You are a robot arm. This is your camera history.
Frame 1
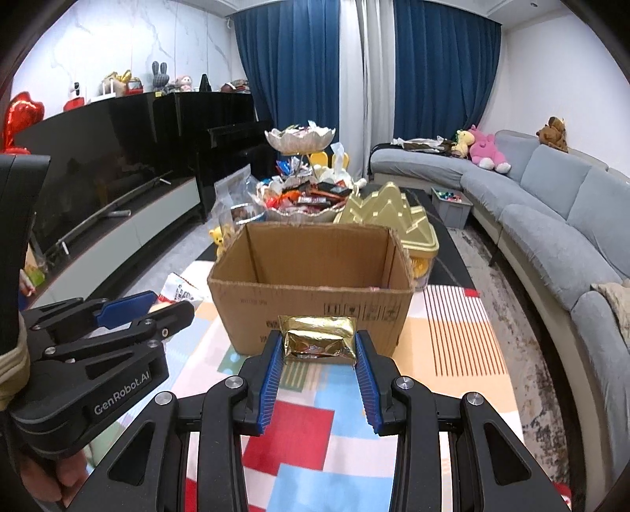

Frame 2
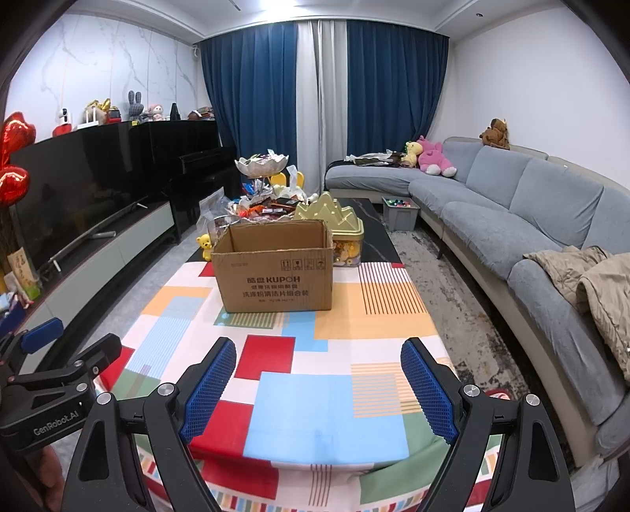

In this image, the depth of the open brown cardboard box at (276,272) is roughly 18 inches.
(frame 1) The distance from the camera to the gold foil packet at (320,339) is 4 inches.
